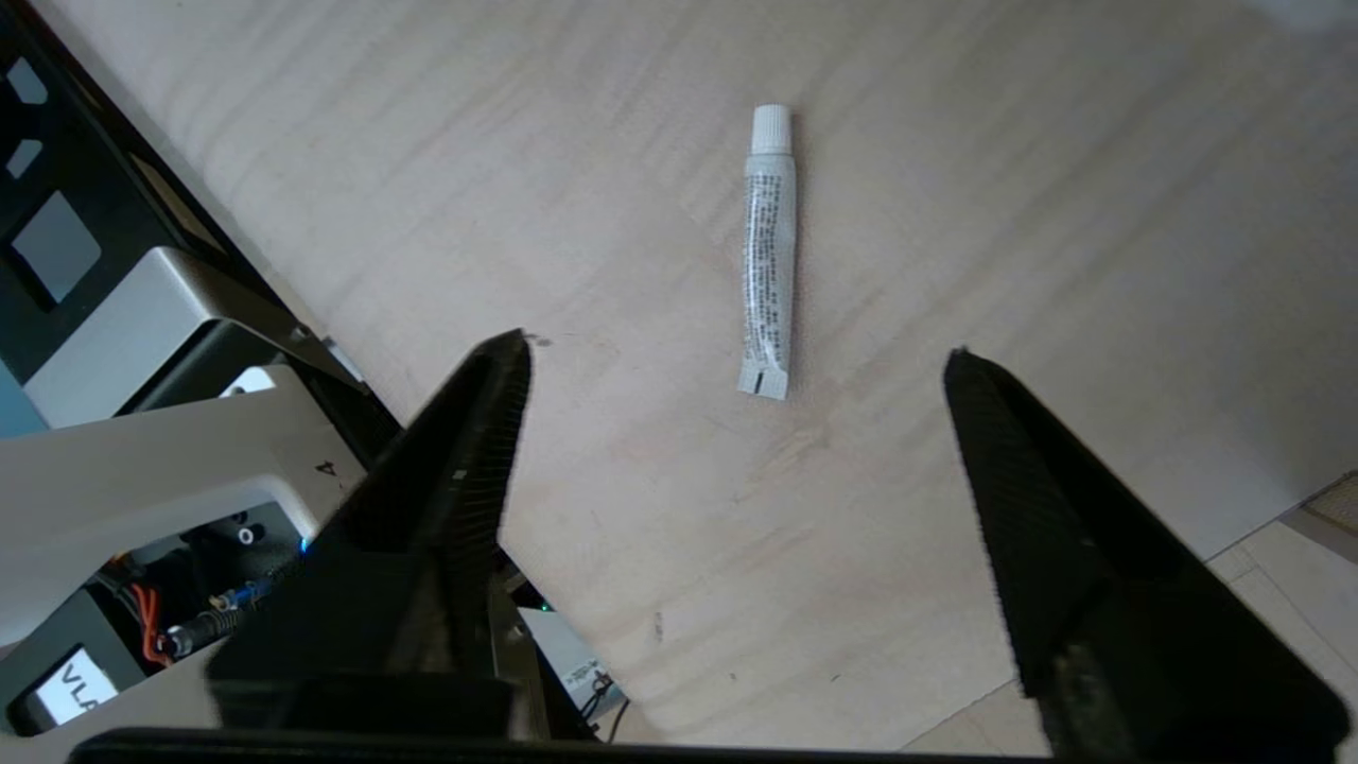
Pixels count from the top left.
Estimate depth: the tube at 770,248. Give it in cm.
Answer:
18 cm
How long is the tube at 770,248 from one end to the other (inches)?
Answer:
3 in
